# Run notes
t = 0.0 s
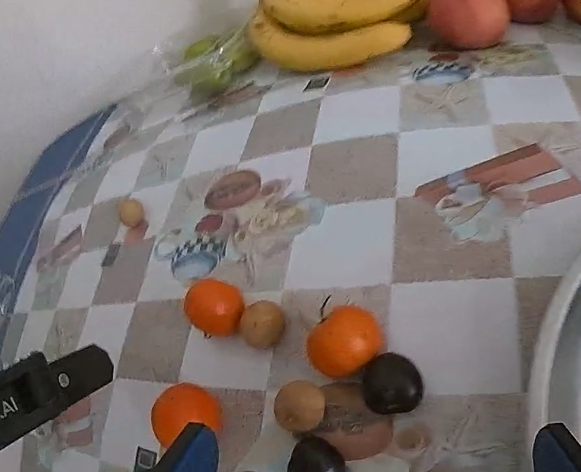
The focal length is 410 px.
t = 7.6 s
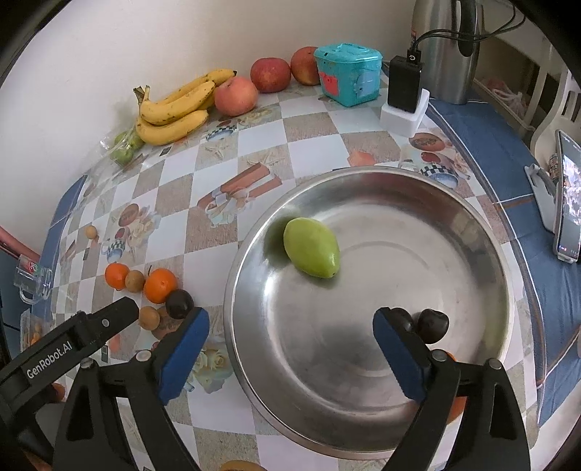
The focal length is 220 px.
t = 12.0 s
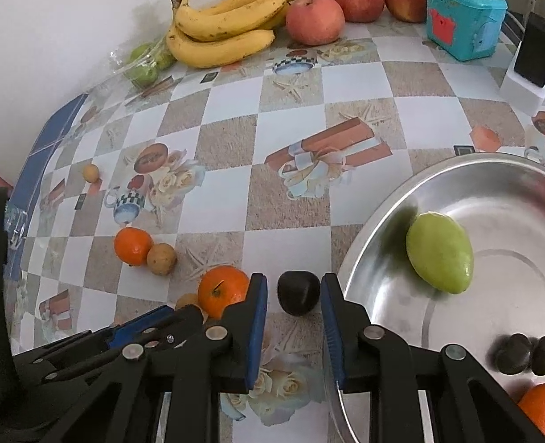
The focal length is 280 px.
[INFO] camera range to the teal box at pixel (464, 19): 16.3 cm
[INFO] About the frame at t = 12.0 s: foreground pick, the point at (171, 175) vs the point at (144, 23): The point at (171, 175)
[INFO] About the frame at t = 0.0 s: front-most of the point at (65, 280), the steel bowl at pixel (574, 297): The steel bowl at pixel (574, 297)
